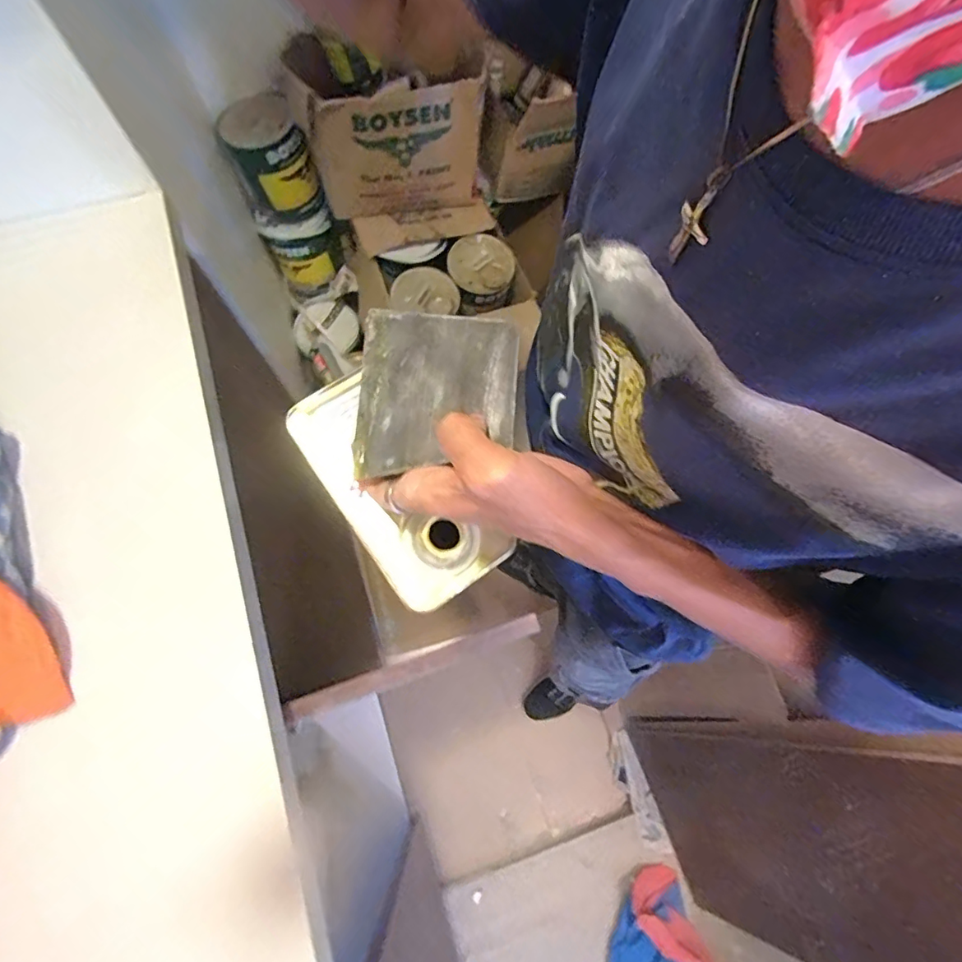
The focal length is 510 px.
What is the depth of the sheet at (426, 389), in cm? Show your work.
Edges: (391, 310), (391, 479)
Actual span ≈ 9.7 cm
Span in the image = 479 - 310 = 169 px
Depth = focal length · actual span / span in the image = 510 · 9.7 / 169 = 29.3 cm
